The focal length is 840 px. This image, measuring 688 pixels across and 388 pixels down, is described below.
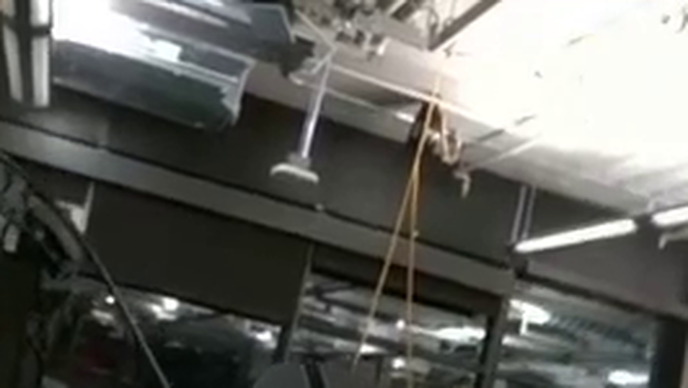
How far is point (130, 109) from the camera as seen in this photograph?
4645mm

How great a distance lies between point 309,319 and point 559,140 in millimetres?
1626

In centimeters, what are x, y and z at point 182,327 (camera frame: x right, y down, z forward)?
(-86.1, 70.3, 437.6)

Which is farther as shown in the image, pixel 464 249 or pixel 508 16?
pixel 464 249

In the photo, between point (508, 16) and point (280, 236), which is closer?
point (508, 16)

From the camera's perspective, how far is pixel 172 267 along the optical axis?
4458 millimetres

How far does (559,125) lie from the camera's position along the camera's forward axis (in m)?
4.551

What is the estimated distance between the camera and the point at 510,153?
189.46 inches

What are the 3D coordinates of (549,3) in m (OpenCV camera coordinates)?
(0.848, -0.790, 3.736)

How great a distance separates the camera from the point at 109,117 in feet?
15.097

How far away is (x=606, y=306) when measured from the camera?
4.920m

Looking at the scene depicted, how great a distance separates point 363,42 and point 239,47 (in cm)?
58.9

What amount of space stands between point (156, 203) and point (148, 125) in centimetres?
44.3

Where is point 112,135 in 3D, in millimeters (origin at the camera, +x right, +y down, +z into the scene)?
(-1278, -319, 4580)

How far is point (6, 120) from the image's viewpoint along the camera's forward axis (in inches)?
176.50

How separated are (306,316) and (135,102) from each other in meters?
1.492

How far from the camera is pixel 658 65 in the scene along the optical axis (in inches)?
155.85

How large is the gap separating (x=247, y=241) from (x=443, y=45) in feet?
4.767

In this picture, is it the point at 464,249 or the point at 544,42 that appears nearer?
the point at 544,42

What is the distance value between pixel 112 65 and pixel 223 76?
607 mm

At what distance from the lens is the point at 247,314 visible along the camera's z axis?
4479 millimetres
